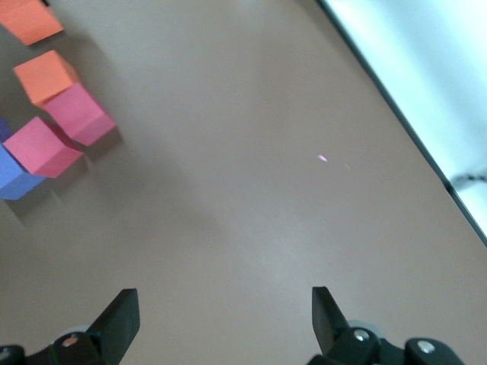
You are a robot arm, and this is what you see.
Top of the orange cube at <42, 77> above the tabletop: 6 cm
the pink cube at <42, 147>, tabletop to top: 6 cm
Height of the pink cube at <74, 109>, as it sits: 6 cm
